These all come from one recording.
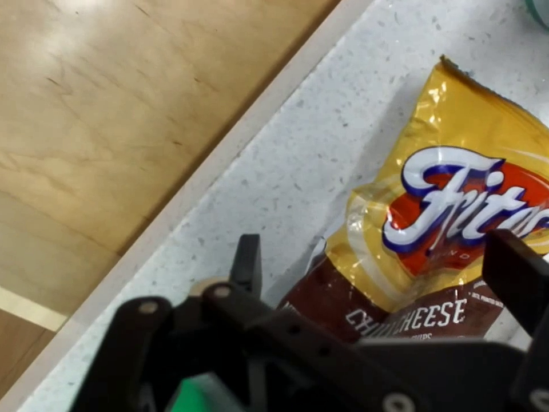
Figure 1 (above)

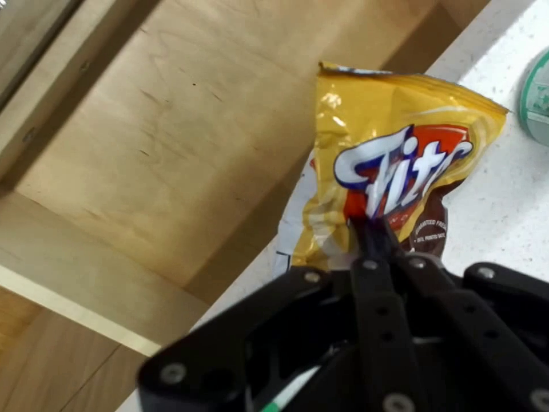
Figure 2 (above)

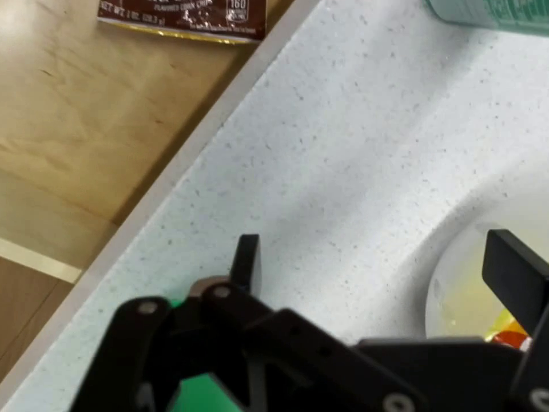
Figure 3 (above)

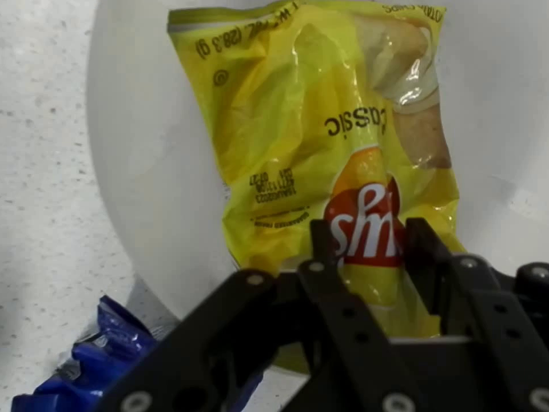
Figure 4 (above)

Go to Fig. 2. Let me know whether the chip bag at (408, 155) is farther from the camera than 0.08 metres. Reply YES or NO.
YES

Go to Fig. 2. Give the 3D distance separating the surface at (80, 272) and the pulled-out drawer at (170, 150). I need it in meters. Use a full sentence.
The direct distance between the surface at (80, 272) and the pulled-out drawer at (170, 150) works out to 0.119 metres.

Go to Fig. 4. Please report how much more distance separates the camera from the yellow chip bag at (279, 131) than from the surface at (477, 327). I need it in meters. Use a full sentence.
The depth offset of the yellow chip bag at (279, 131) relative to the surface at (477, 327) is 0.059 metres.

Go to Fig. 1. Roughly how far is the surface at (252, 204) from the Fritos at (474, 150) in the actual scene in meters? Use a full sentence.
The distance of the surface at (252, 204) from the Fritos at (474, 150) is about 0.089 metres.

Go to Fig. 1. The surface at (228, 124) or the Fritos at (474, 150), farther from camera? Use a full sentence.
For the surface at (228, 124) versus the Fritos at (474, 150), the deeper object is the surface at (228, 124).

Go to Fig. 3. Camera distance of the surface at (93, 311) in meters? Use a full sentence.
From where the picture was taken, the surface at (93, 311) is about 0.249 metres away.

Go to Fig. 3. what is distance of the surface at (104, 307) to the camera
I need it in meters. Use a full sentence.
Seen from the camera, the surface at (104, 307) lies at a depth of 0.250 metres.

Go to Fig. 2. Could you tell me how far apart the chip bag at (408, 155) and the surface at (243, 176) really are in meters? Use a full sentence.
The straight-line distance between the chip bag at (408, 155) and the surface at (243, 176) is 0.242 metres.

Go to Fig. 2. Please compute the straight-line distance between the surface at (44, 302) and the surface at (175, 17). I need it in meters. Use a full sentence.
Going straight from the surface at (44, 302) to the surface at (175, 17) covers 0.221 metres.

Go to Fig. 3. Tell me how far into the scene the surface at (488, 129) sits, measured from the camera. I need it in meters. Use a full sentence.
The range from the camera to the surface at (488, 129) is 0.273 metres.

